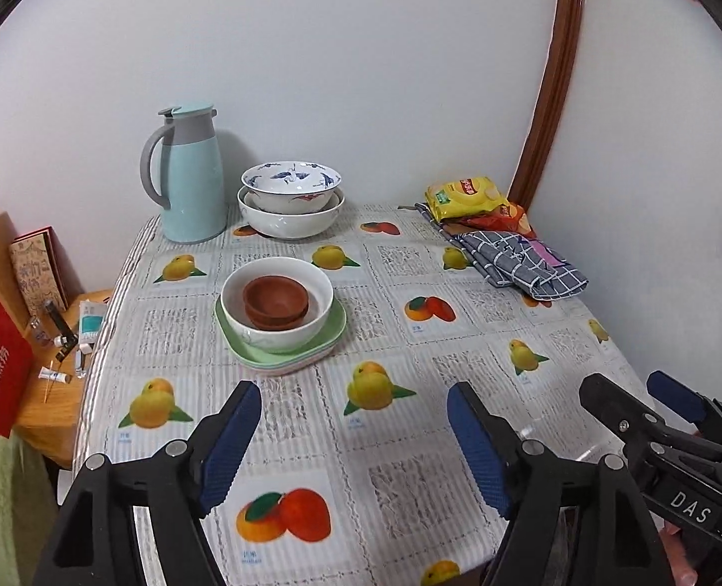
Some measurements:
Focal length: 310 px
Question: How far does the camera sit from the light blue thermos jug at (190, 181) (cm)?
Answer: 42.0 cm

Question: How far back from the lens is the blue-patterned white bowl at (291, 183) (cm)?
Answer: 59.0 cm

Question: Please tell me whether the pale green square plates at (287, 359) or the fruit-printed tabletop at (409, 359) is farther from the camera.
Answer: The fruit-printed tabletop

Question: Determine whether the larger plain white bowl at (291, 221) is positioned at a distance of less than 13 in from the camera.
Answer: No

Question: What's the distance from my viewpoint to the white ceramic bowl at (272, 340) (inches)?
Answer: 11.2 in

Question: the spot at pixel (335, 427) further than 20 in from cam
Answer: No

